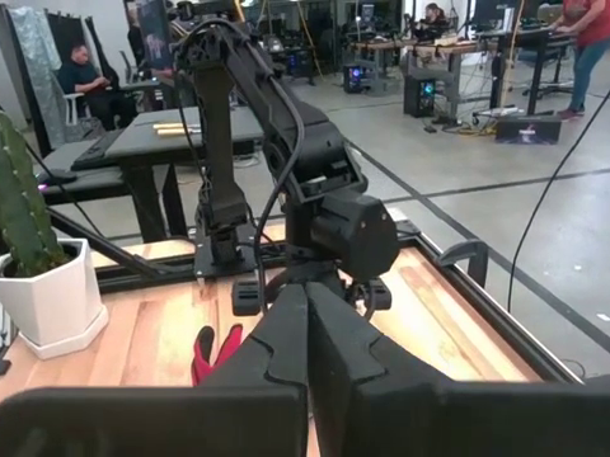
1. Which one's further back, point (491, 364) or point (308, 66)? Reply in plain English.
Of the two, point (491, 364) and point (308, 66), the farther is point (308, 66).
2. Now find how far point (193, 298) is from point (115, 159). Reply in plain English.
Measured in 3D, the distance from point (115, 159) to point (193, 298) is 60.5 centimetres.
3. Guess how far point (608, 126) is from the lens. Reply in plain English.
From the lens, point (608, 126) is about 434.7 centimetres away.
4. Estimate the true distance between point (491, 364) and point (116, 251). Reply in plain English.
Measured in 3D, the distance from point (491, 364) to point (116, 251) is 60.8 centimetres.
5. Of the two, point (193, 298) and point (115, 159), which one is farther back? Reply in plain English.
Between point (193, 298) and point (115, 159), the more distant from the lens is point (115, 159).
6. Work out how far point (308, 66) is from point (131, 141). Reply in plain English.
Straight-line distance, point (308, 66) to point (131, 141): 627.9 centimetres.
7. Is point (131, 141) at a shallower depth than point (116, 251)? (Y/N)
N.
